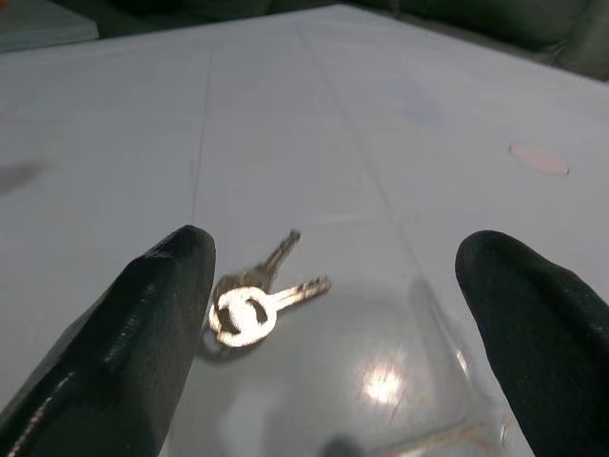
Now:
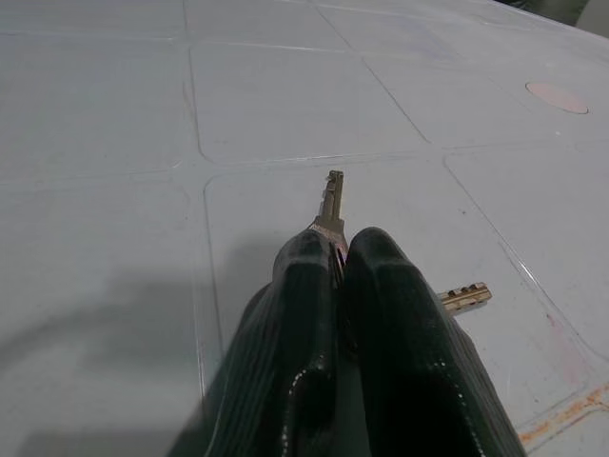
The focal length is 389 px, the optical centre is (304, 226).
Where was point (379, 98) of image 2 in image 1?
[357, 166]
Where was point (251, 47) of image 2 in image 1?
[256, 122]
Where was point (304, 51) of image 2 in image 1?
[301, 124]
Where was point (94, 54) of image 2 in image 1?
[129, 136]
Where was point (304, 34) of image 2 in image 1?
[307, 106]
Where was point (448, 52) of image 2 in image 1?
[442, 116]
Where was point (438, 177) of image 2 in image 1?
[389, 239]
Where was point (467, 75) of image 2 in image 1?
[453, 139]
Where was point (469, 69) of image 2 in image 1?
[457, 133]
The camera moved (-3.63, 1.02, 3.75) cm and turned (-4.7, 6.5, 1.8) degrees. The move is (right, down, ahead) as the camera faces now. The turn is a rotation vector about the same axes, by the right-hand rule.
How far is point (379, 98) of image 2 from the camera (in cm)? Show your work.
In image 1: (357, 166)
Lens distortion: small
Corrected for the turn = (357, 166) rotated by (4.7, -6.5, -1.8) degrees = (311, 133)
Parallax in x = 311 - 379 = -68 px
Pixels from centre = 311 - 304 = 7 px
Depth = (focal length × move right - pixels from centre × move ahead) / parallax = (389 × (-3.63) - 7 × 3.75) / (-68) = (-1412.07 - 26.25) / (-68) = -1438.32 / (-68) = 21.2 cm
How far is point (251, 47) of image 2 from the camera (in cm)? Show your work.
In image 1: (256, 122)
Lens distortion: small
Corrected for the turn = (256, 122) rotated by (4.7, -6.5, -1.8) degrees = (205, 87)
Parallax in x = 205 - 251 = -46 px
Pixels from centre = 205 - 304 = -99 px
Depth = (focal length × move right - pixels from centre × move ahead) / parallax = (389 × (-3.63) - (-99) × 3.75) / (-46) = (-1412.07 - (-371.25)) / (-46) = -1040.82 / (-46) = 22.6 cm
